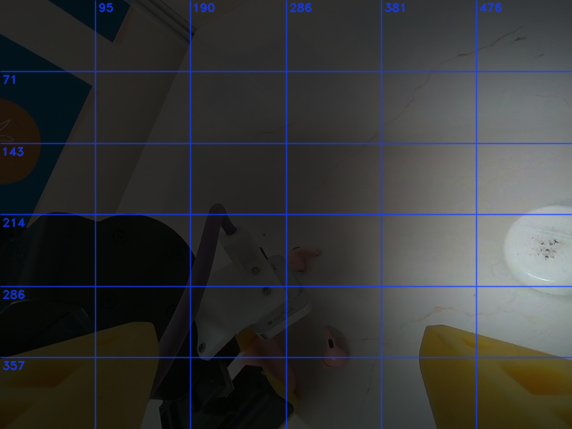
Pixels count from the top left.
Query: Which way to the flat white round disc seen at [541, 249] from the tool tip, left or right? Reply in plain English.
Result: Right, I think.
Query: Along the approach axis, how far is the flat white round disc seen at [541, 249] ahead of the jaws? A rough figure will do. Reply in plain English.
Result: Around 9 centimetres forward.
